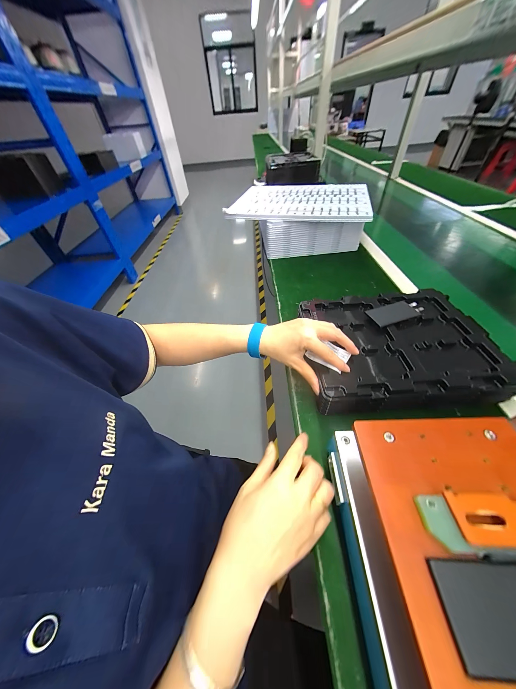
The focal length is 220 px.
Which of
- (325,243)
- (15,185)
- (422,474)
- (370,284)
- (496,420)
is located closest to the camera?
(422,474)

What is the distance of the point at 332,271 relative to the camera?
60.2 centimetres

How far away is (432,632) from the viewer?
0.124 meters

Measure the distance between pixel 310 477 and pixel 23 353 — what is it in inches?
10.65

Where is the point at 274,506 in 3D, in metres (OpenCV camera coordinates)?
(0.016, 0.152, 0.205)

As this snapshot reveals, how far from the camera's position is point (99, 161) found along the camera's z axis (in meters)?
1.742

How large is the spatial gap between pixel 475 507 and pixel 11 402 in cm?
31.4

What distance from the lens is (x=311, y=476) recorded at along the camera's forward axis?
0.756 feet

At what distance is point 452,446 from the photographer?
0.188 metres

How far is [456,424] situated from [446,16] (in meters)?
0.726

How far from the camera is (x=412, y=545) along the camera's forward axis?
14.8 centimetres

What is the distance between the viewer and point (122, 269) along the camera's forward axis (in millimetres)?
2018

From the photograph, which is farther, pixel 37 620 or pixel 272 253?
pixel 272 253

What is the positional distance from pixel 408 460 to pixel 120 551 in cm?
22.6

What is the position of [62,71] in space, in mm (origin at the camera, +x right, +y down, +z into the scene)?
(-1325, -1844, 1479)

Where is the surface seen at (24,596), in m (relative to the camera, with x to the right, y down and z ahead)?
(-0.119, 0.128, 0.112)

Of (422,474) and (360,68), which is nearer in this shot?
(422,474)

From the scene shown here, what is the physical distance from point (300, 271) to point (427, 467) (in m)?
0.535

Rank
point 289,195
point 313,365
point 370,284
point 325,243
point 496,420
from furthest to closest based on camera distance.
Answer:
point 289,195
point 325,243
point 370,284
point 313,365
point 496,420

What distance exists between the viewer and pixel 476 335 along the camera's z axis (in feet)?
1.112

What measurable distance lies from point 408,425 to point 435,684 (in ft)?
0.468

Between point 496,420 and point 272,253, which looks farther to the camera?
point 272,253

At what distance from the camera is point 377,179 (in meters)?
1.957
